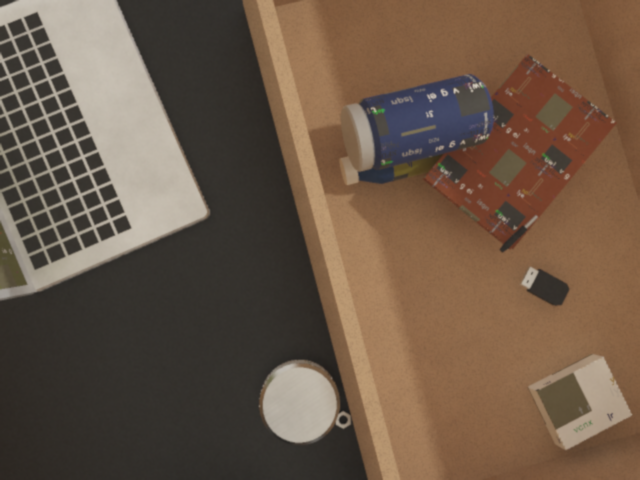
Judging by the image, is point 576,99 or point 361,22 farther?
point 361,22

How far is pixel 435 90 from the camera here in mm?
546

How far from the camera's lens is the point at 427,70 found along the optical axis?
673 mm

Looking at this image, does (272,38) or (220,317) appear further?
(220,317)

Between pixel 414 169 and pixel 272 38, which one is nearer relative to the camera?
pixel 272 38

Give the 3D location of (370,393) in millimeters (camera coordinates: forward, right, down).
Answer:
(428, 37, 113)

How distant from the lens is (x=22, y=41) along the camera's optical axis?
25.12 inches

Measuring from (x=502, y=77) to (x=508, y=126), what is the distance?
10.0 cm

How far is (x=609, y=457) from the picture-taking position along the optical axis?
615 millimetres

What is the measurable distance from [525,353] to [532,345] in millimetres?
12

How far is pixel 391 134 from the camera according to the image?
533mm

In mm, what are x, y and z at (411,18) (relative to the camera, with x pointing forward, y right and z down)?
(676, 107, -258)

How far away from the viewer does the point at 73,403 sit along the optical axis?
2.057 feet

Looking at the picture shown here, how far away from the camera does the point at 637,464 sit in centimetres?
58.3

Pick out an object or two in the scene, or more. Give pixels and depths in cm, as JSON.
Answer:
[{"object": "can", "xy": [299, 402], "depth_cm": 60.6}, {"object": "box", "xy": [579, 401], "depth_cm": 63.0}]

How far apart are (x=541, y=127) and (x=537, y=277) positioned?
16.7cm

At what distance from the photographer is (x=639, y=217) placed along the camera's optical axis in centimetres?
67.5

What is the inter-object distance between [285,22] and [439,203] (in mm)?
273
